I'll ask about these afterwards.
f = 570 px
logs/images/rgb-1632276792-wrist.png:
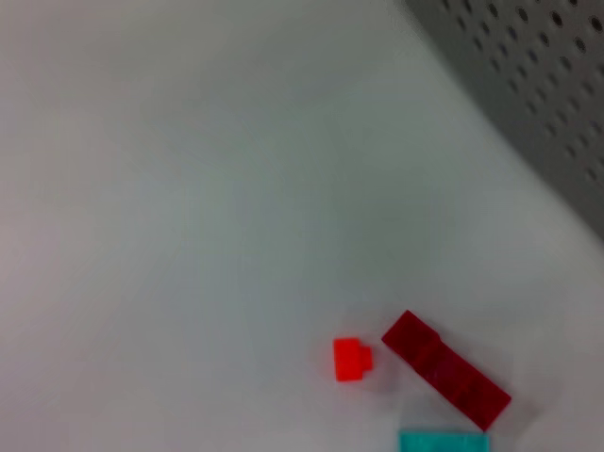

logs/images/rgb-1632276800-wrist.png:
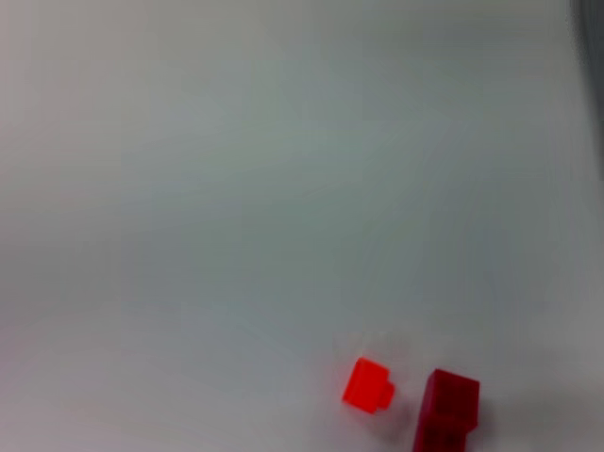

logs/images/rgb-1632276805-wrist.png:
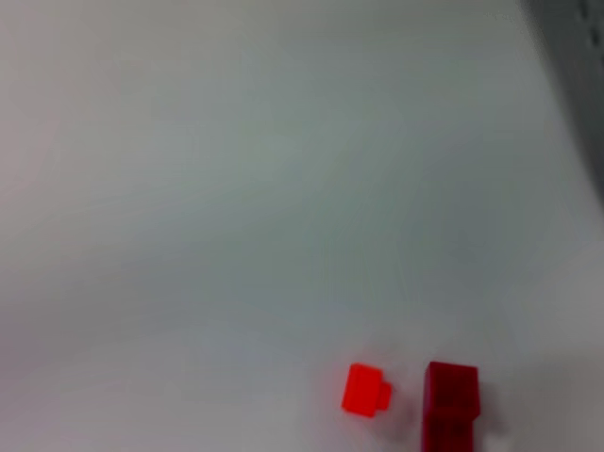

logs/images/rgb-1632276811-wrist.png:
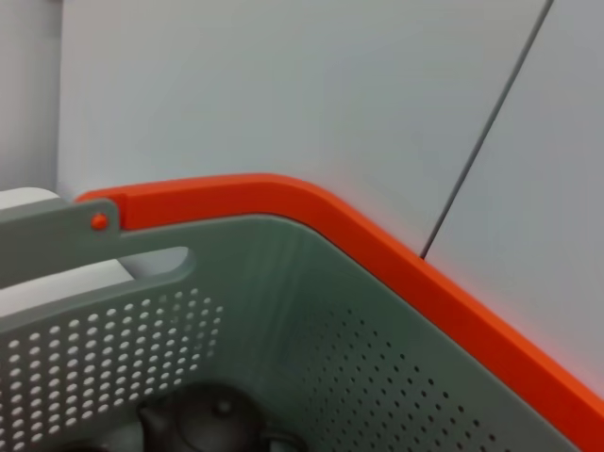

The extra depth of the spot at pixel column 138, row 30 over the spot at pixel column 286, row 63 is four inches.
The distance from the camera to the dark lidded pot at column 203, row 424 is fourteen inches.
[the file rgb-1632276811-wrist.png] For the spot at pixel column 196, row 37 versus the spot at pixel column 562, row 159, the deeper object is the spot at pixel column 196, row 37.
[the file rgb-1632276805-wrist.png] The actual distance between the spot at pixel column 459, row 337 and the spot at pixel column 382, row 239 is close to two inches.
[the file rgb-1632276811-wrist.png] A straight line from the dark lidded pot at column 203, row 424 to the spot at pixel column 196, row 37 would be ten inches long.
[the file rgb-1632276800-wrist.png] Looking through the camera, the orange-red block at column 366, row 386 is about eight inches away.
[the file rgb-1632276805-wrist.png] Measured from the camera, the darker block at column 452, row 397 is seven inches away.
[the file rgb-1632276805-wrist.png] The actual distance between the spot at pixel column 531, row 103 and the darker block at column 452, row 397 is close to five inches.
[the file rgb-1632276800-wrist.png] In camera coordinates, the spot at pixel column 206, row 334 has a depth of eight inches.
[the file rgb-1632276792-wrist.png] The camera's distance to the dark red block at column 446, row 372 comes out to nine inches.
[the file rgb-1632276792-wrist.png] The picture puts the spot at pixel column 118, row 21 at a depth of ten inches.
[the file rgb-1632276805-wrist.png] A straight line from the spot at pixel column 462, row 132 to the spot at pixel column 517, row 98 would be one inch long.
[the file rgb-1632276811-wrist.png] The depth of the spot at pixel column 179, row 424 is fourteen inches.
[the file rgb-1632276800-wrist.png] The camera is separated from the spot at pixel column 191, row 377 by eight inches.
